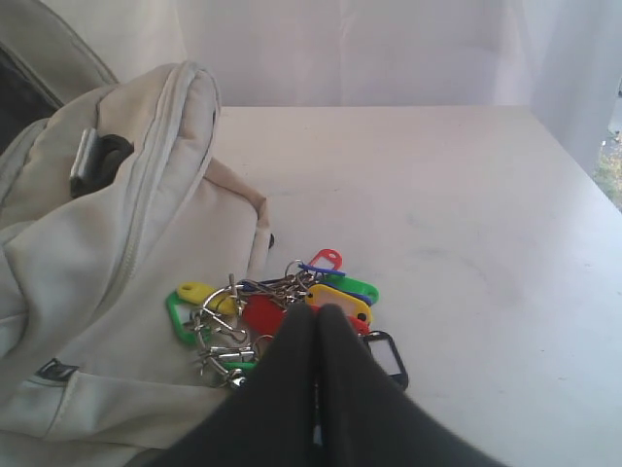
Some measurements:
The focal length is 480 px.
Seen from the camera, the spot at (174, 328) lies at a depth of 30 cm.
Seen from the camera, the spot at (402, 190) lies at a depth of 50 cm.
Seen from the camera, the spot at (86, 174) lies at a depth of 23 cm.
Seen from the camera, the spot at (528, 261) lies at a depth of 40 cm.
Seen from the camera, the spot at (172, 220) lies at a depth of 24 cm.
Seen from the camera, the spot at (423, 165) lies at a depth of 54 cm.
